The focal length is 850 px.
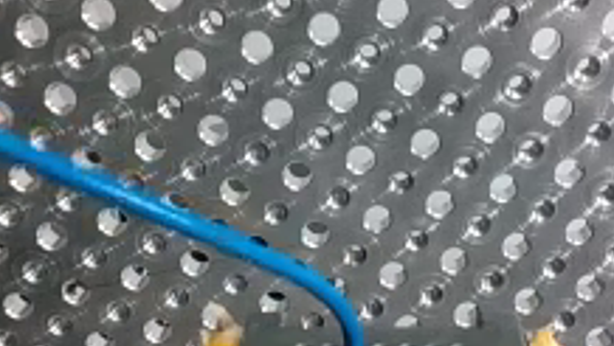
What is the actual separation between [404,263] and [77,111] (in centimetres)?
10.9

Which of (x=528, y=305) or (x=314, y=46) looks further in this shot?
(x=528, y=305)

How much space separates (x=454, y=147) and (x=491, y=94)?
0.063 ft

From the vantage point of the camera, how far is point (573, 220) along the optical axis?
259mm

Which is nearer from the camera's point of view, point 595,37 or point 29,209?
point 595,37

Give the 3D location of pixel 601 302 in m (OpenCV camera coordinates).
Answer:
(0.095, 0.042, 0.266)

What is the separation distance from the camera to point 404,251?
10.45 inches

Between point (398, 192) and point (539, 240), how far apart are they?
0.155 ft

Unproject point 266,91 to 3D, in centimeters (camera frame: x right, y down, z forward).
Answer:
(-1.2, -2.4, 25.2)

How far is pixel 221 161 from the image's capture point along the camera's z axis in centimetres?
26.0

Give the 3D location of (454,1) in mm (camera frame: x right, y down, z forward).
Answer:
(42, -48, 240)

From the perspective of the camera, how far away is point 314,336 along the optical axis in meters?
0.120

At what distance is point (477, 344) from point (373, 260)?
15.1 centimetres

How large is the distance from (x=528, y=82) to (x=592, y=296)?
0.075 metres

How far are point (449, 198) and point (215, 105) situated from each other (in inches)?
2.99

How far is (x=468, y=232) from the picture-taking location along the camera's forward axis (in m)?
0.262

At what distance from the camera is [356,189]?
0.260 metres

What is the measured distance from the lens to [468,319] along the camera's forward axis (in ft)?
0.893

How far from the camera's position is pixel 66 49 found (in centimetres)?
25.3

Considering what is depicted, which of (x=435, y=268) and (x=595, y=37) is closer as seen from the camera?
(x=595, y=37)

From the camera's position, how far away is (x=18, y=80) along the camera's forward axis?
257 mm
